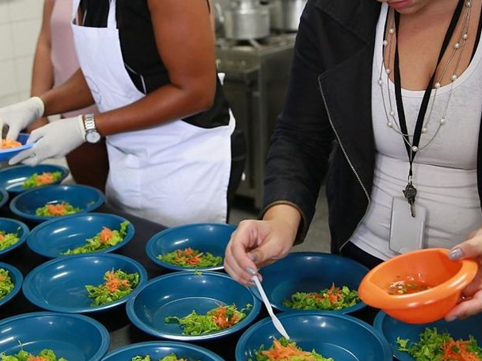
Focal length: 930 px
> What length does the blue plastic bowl at x=186, y=301 have?
(A) 43 centimeters (B) 21 centimeters
B
> Could you tell me how far apart the blue plastic bowl at x=186, y=301 and the pearl necklace at x=439, y=79 really are?
(A) 37 centimeters (B) 16 centimeters (C) 24 centimeters (D) 55 centimeters
D
> I want to know how far the pearl necklace is from the camera.
(A) 527 centimeters (B) 1005 centimeters (C) 276 centimeters (D) 145 centimeters
D
